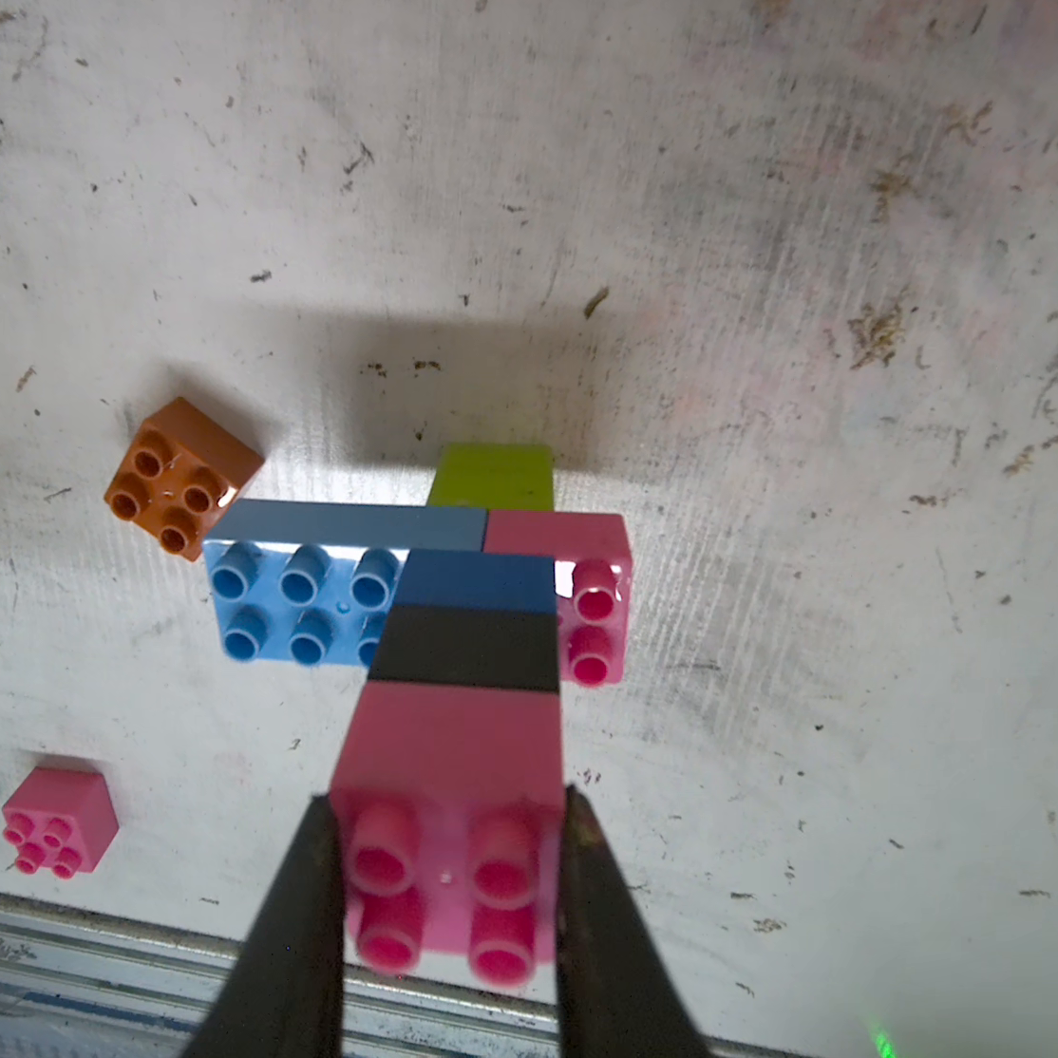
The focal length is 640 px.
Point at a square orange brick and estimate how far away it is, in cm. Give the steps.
Location: (179, 481)
Edges: (143, 530), (216, 424)
Apparent span = sqrt((216 - 143)^2 + (530 - 424)^2) = 129 px
Actual span ≈ 3.6 cm
Distance from the camera = focal length * actual span / apparent span = 640 * 3.6 / 129 = 17.9 cm
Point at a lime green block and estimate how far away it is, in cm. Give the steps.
Location: (494, 476)
Edges: (435, 475), (552, 477)
Apparent span = sqrt((552 - 435)^2 + (477 - 475)^2) = 117 px
Actual span ≈ 3.2 cm
Distance from the camera = focal length * actual span / apparent span = 640 * 3.2 / 117 = 17.5 cm
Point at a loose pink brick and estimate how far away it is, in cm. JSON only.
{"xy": [59, 821], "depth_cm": 24.3}
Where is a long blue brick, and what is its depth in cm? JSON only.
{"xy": [302, 599], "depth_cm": 14.4}
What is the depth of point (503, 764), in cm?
8.8
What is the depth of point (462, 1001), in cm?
28.8
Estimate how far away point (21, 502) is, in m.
0.210
